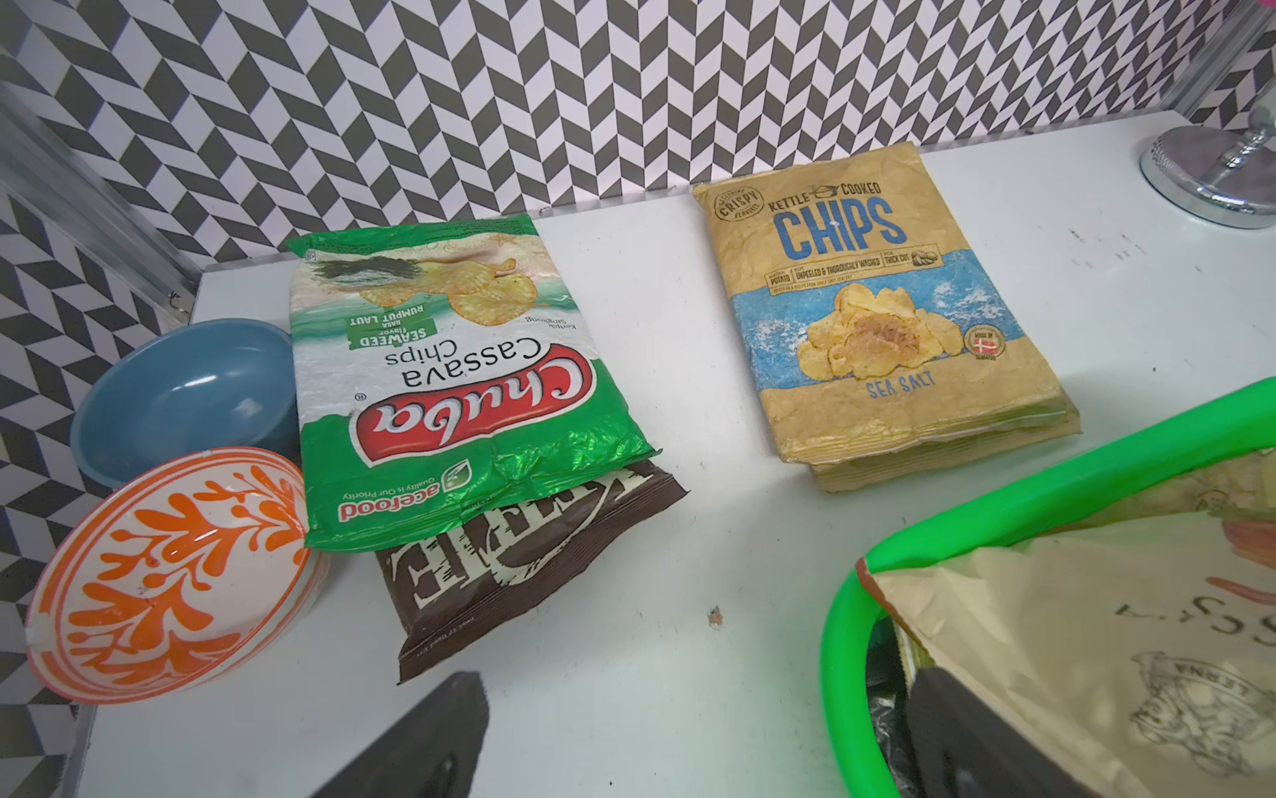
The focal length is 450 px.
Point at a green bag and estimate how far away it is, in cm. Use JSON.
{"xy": [462, 411], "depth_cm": 28.4}
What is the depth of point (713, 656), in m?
0.27
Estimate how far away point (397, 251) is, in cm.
39.0
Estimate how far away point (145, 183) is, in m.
0.35
